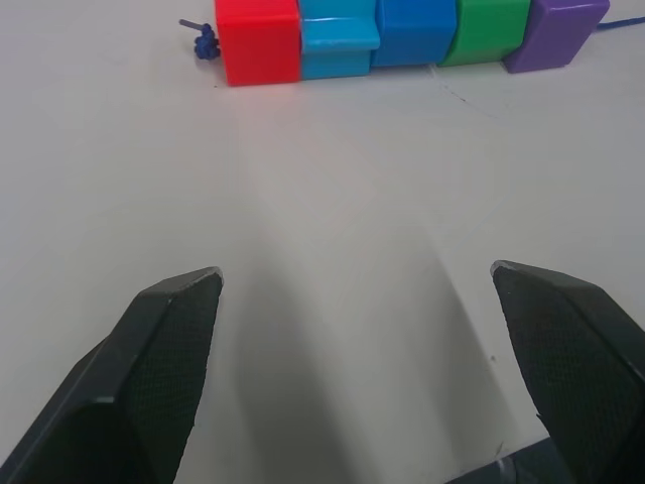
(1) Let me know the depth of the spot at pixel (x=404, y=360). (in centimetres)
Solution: ~11.3 centimetres
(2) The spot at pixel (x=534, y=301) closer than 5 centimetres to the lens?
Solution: no
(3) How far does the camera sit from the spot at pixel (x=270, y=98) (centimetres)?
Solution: ~16.1 centimetres
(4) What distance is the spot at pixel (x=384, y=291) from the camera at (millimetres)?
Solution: ~122 millimetres
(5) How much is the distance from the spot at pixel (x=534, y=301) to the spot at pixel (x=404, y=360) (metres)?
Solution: ~0.043 metres
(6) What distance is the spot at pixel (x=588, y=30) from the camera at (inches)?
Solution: ~6.4 inches
